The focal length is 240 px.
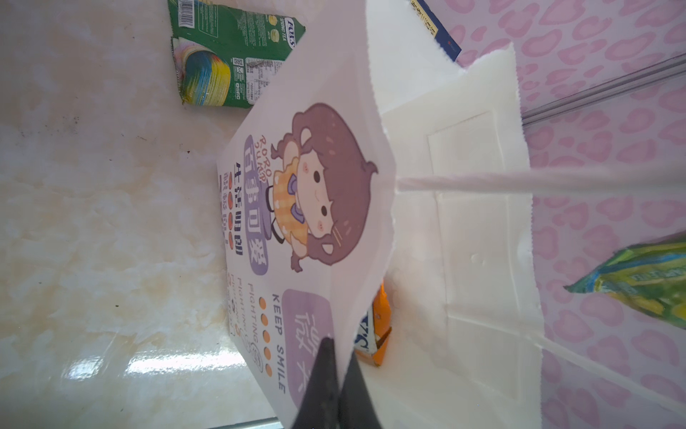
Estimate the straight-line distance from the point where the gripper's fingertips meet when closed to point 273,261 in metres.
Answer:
0.066

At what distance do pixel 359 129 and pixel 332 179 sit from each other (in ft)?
0.070

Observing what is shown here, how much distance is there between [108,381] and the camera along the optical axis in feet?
0.769

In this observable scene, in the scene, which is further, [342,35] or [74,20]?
[74,20]

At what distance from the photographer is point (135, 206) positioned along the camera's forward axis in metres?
0.255

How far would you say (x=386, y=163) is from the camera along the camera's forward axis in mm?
70

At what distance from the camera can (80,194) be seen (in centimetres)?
23.3

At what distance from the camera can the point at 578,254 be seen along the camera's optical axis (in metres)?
0.638

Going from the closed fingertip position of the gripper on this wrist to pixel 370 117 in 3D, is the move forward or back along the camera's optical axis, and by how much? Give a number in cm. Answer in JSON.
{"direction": "back", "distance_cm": 2.0}

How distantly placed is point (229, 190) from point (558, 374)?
89.2 centimetres

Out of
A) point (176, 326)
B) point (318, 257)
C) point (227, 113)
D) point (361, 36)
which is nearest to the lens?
point (361, 36)

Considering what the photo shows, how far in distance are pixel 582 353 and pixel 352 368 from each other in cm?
85.5

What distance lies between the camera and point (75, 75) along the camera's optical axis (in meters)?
0.237

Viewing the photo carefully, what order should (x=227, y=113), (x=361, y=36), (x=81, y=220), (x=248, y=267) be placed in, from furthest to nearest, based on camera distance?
1. (x=227, y=113)
2. (x=81, y=220)
3. (x=248, y=267)
4. (x=361, y=36)

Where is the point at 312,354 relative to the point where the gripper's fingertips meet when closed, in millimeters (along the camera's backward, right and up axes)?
(-10, -8, -6)

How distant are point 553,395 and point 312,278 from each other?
0.884 meters

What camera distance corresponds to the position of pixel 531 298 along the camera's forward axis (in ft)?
0.563

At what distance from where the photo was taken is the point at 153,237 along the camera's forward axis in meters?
0.261

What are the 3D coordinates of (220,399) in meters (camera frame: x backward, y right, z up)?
(-0.283, -0.133, -0.205)

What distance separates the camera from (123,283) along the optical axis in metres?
0.245

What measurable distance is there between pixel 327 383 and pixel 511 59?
0.190m

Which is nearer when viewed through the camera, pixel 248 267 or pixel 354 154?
pixel 354 154

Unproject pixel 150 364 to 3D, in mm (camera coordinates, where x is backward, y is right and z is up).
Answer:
(-252, -192, -148)

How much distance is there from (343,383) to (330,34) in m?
0.108

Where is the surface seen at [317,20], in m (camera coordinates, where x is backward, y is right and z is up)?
(-0.094, -0.006, 0.071)

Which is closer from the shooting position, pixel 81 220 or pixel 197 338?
pixel 81 220

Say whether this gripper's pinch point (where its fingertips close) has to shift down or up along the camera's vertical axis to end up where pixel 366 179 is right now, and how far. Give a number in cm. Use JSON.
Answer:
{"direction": "up", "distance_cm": 6.1}
